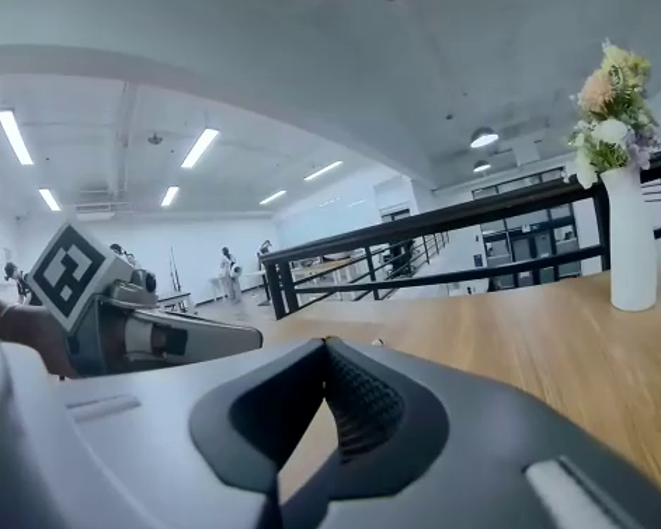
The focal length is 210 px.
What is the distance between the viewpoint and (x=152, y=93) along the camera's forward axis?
1838 mm

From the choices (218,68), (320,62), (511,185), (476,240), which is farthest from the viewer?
(476,240)

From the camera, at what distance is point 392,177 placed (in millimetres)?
4944

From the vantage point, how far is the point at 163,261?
450.7 cm

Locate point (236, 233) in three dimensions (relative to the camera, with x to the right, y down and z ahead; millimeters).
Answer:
(-2729, -853, 5799)

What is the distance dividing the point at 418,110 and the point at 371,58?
5.151 ft

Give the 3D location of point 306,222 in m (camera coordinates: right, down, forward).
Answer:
(-0.670, -1.173, 5.820)

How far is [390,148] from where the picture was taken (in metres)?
3.15

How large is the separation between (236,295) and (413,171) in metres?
5.18

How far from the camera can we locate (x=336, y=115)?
6.530 ft

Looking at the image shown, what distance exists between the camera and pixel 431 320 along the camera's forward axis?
47.6cm

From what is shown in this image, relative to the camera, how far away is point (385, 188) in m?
5.06

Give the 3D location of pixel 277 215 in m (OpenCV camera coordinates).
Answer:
(-1.591, -1.443, 6.070)

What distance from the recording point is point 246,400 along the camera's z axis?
0.06m

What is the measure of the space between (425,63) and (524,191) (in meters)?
3.19

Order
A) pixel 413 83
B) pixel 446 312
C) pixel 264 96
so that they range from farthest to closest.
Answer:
1. pixel 413 83
2. pixel 264 96
3. pixel 446 312

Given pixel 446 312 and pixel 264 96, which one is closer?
pixel 446 312

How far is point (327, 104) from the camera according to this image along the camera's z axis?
1.88m

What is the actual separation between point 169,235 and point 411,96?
20.335 ft

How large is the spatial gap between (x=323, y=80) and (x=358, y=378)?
266.6cm

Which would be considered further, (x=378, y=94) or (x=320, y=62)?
(x=378, y=94)

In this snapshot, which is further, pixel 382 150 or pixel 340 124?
pixel 382 150

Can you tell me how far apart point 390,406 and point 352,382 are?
2.2cm
